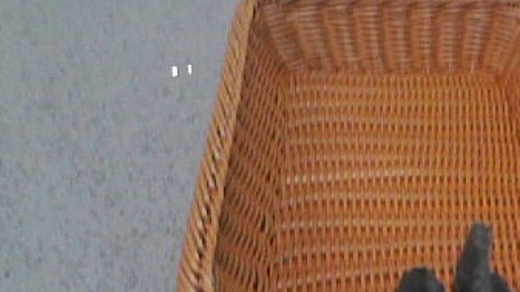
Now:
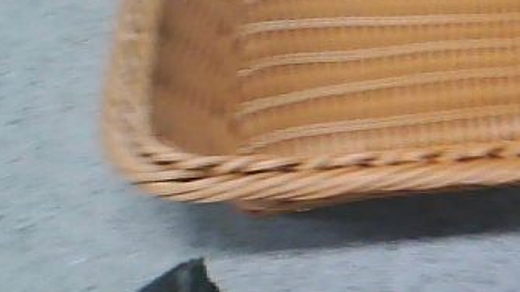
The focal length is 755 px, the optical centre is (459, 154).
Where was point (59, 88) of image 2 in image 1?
[124, 271]
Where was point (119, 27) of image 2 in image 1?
[193, 218]
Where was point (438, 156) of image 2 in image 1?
out of view
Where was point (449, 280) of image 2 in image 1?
out of view
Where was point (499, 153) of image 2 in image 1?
out of view
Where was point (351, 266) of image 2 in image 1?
out of view
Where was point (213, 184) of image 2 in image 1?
out of view
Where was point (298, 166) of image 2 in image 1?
out of view
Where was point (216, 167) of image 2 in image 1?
out of view
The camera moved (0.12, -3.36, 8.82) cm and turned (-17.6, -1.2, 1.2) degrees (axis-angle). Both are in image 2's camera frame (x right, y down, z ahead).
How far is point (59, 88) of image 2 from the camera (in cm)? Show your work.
In image 1: (124, 271)
Lens distortion: small
With the camera's turn undone = (124, 271) rotated by (17.6, 1.2, -1.2) degrees = (143, 44)
Parallax in x = 143 - 59 = 84 px
Pixels from centre = 143 - 459 = -316 px
Depth = (focal length * move right - pixels from centre * move ahead) / parallax = (755 * 0.12 - (-316) * 8.82) / 84 = (90.6 - (-2787.12)) / 84 = 2877.72 / 84 = 34.3 cm
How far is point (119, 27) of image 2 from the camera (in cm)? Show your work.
In image 1: (193, 218)
Lens distortion: small
With the camera's turn undone = (193, 218) rotated by (17.6, 1.2, -1.2) degrees = (204, -11)
Parallax in x = 204 - 119 = 85 px
Pixels from centre = 204 - 459 = -255 px
Depth = (focal length * move right - pixels from centre * move ahead) / parallax = (755 * 0.12 - (-255) * 8.82) / 85 = (90.6 - (-2249.1)) / 85 = 2339.7 / 85 = 27.5 cm
